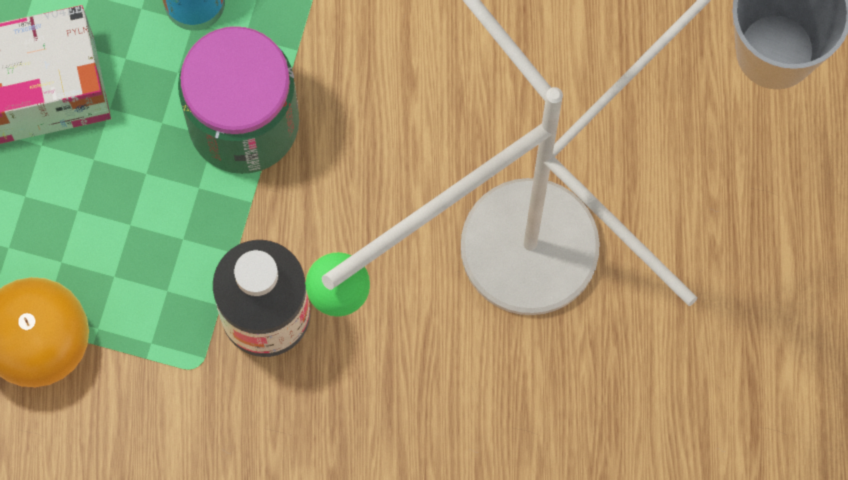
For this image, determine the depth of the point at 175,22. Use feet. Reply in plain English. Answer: Depth: 7.4 feet.
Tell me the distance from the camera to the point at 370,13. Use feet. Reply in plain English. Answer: The depth is 7.4 feet.
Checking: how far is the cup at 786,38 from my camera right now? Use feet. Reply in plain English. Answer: It's roughly 6.7 feet from the lens.
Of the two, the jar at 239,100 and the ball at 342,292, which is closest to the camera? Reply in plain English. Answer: the ball
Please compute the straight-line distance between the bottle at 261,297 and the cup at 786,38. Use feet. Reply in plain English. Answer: Roughly 1.4 feet in a straight line.
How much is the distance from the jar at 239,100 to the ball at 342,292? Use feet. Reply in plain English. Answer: About 1.2 feet, straight-line.
